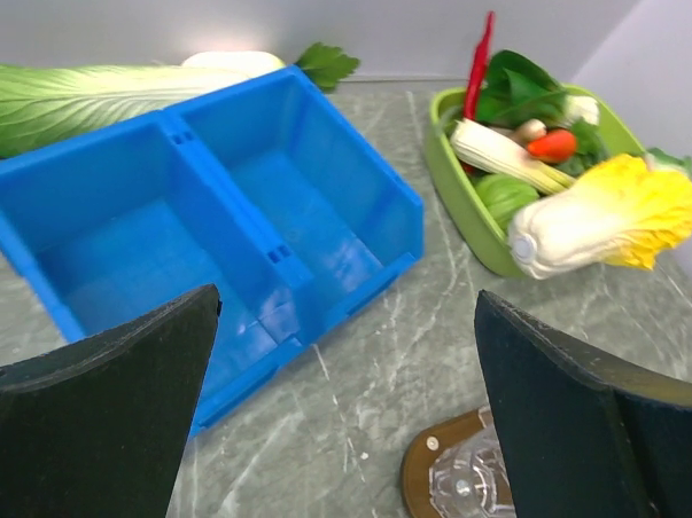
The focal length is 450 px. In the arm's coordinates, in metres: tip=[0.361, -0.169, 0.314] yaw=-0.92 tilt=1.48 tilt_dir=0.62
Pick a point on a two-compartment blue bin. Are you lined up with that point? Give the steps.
Two-compartment blue bin: at (285, 219)
Where the gripper would land if lowered vertically: (246, 447)
Offset right in the picture ~ 0.005 m
Offset up in the picture ~ 0.236 m
Picture right, in the arm's axes = (cos(yaw), sin(yaw)) = (cos(-0.92), sin(-0.92)) = (0.606, -0.796)
Picture up, in the arm's axes = (-sin(yaw), cos(yaw)) = (0.796, 0.606)
Move = offset right * picture right + offset up * picture up = 0.005 * (0.606, -0.796) + 0.236 * (0.796, 0.606) = (0.191, 0.139) m
Goal = tip + move = (0.361, -0.169) + (0.191, 0.139) = (0.552, -0.030) m
Length of the move = sqrt(0.191**2 + 0.139**2) = 0.236 m
Lined up (within 0.02 m)? 0.236 >= 0.02, so no
